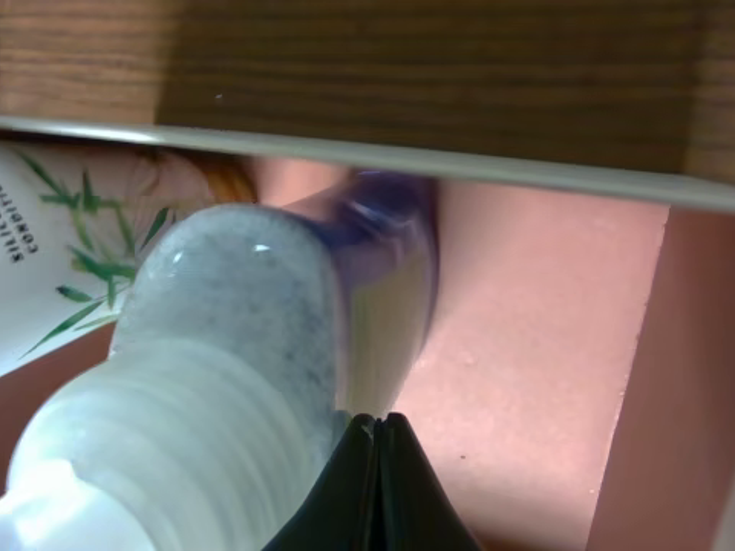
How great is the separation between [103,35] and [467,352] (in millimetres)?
188

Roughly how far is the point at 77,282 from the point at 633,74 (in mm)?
160

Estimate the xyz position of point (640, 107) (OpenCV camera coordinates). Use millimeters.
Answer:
(81, -50, 145)

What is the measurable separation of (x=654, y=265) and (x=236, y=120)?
0.153 metres

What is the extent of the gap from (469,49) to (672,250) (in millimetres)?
88

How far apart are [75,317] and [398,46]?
0.408 ft

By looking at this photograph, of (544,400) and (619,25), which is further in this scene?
(544,400)

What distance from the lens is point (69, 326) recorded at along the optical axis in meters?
0.117

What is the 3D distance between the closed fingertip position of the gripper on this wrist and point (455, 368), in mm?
95

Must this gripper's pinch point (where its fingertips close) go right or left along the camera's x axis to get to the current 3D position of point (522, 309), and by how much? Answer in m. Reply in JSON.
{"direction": "right", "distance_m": 0.053}

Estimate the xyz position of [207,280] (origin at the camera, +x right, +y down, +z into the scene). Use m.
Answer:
(-0.031, 0.001, 0.096)

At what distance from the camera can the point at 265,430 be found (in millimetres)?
88

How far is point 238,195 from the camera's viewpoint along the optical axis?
0.179 metres

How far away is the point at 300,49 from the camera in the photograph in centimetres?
17.2

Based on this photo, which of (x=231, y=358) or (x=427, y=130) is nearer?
(x=231, y=358)

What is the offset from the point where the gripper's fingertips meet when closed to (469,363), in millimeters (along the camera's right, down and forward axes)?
(36, -2, 87)

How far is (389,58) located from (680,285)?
116 millimetres

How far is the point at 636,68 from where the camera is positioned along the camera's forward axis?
0.143 meters

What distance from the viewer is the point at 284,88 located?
0.178 meters

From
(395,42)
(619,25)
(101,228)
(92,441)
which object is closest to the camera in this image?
(92,441)

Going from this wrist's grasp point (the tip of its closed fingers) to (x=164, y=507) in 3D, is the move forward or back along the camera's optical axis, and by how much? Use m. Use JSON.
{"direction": "back", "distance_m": 0.017}

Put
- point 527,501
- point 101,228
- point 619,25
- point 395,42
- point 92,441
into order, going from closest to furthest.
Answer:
point 92,441
point 101,228
point 619,25
point 395,42
point 527,501

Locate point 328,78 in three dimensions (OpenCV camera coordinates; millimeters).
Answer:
(-13, -68, 172)

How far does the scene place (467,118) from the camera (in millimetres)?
161

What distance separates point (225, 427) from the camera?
0.085 meters

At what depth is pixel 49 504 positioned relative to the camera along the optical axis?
77 millimetres

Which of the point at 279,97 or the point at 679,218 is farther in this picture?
the point at 279,97
